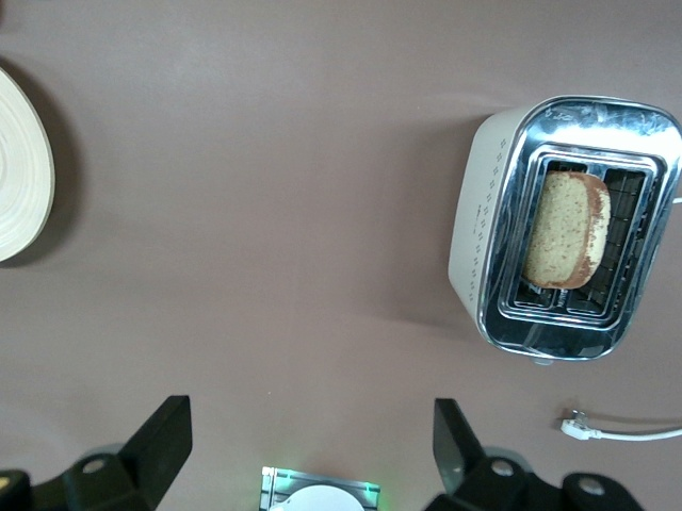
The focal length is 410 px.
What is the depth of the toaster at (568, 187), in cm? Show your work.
Actual size ≈ 24.6 cm
Endpoints: (529, 354), (590, 95)
Size in pixels = sqrt((590 - 529)^2 + (354 - 95)^2) = 266 px
Depth = focal length * actual size / size in pixels = 410 * 24.6 / 266 = 37.9 cm
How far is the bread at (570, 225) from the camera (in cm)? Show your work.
Actual size ≈ 10.0 cm
Endpoints: (557, 287), (582, 174)
Size in pixels = sqrt((582 - 557)^2 + (287 - 174)^2) = 116 px
Depth = focal length * actual size / size in pixels = 410 * 10.0 / 116 = 35.3 cm
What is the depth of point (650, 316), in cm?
57.8
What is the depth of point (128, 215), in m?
0.58
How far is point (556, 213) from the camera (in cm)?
36.9
